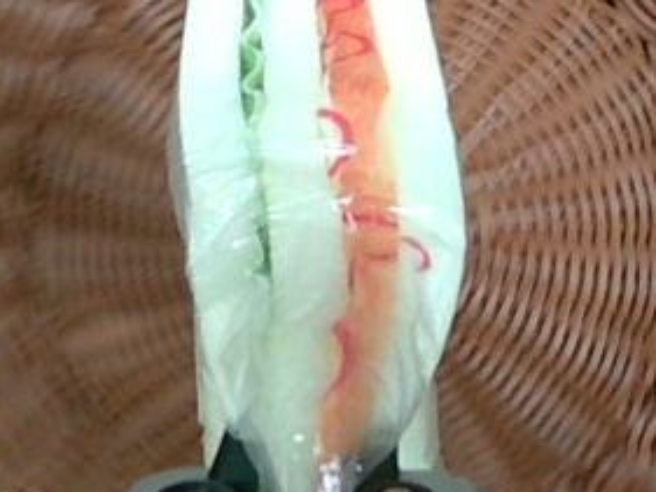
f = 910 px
how far behind the sandwich at <316, 204>, depth-wise, is pixel <150, 446>? Answer in a sentence.
In this image, pixel <150, 446> is behind the sandwich at <316, 204> by roughly 0.172 m.

What's the depth of pixel <33, 343> in this frame? Answer in a sentence.
The photo places pixel <33, 343> at a depth of 0.308 m.

Is pixel <5, 127> nearer the camera than pixel <264, 131> is? Return a boolean.
false

Of the basket at <638, 157> and pixel <395, 439>, which has the smaller depth? Answer in a sentence.
Checking the basket at <638, 157> against pixel <395, 439>, the one with less depth is pixel <395, 439>.

Along the viewing direction, how far away is pixel <169, 455>? Answer in a sentence.
The distance between the lens and pixel <169, 455> is 0.314 m.

pixel <38, 3> further than 0.61 m from cam
Return a boolean.
false

